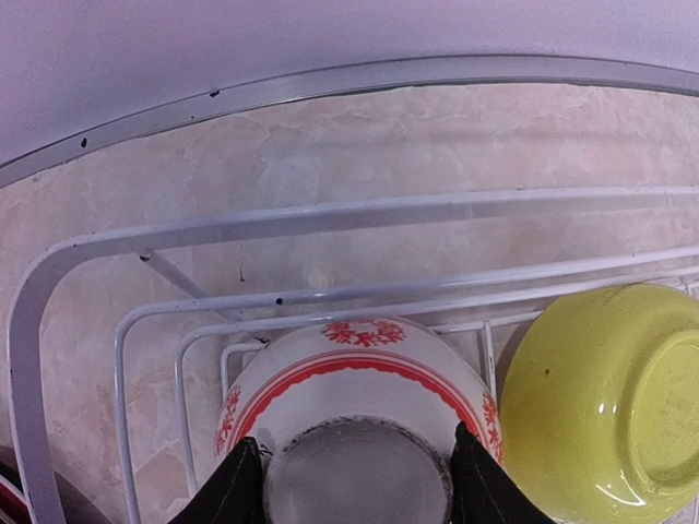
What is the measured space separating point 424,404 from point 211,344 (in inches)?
4.77

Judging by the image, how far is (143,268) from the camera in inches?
7.16

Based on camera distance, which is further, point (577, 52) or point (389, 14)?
point (577, 52)

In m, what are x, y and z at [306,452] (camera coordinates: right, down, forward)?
(-0.009, 0.040, 0.075)

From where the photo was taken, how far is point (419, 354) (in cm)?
9.8

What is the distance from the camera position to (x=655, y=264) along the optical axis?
6.85 inches

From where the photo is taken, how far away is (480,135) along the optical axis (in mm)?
193

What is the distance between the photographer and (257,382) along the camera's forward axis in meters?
0.10

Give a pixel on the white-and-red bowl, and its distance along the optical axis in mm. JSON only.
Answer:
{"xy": [360, 371], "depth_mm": 90}

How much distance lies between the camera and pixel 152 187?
19.2 centimetres

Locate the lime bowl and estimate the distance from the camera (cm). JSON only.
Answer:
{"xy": [612, 404], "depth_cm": 9.5}

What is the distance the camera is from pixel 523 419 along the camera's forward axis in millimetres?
119

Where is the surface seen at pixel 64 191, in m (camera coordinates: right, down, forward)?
(-0.180, -0.045, 0.194)

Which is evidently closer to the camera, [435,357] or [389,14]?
[435,357]

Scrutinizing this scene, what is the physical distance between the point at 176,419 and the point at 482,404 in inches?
5.64

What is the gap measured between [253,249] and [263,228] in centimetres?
12.2

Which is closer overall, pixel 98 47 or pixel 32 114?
pixel 98 47

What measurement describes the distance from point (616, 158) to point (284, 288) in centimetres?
20.5

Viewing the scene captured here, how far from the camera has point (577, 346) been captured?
0.11 m
